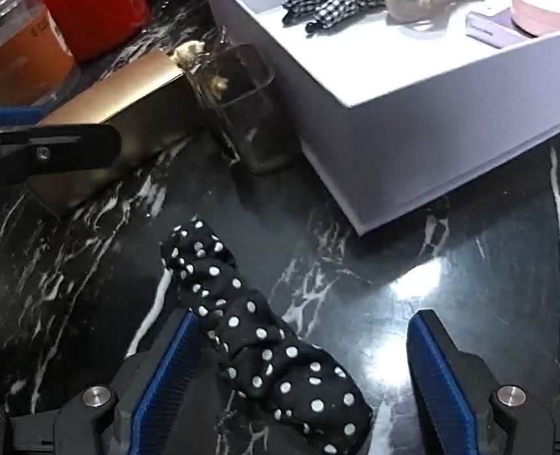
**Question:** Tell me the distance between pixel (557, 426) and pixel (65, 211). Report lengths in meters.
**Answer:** 0.229 m.

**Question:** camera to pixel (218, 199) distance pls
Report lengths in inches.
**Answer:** 7.1 in.

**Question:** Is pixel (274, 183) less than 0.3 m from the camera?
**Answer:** Yes.

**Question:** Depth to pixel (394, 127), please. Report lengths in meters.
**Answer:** 0.117 m.

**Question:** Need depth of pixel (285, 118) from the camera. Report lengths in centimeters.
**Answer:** 16.6 cm.

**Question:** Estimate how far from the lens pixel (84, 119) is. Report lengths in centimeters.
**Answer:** 18.3 cm.

